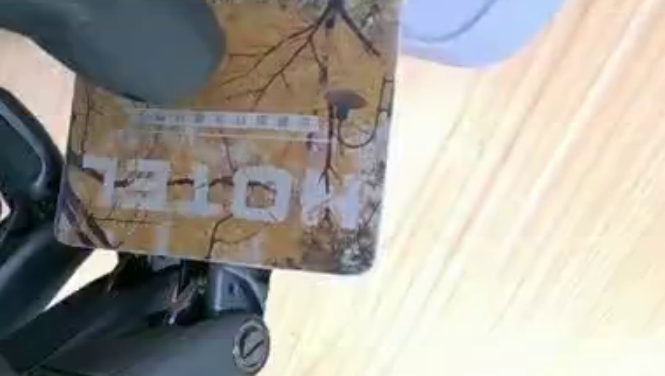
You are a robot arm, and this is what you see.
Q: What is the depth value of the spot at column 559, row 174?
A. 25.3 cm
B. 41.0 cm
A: A
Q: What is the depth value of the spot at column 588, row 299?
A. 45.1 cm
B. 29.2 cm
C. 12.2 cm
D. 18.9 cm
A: B
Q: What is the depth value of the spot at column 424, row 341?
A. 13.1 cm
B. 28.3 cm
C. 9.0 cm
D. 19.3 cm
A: B
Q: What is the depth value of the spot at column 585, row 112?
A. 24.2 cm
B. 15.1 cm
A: A
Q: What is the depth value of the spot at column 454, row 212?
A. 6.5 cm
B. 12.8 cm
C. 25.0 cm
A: C
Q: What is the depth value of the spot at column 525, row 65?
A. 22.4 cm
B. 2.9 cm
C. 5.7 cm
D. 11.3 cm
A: A
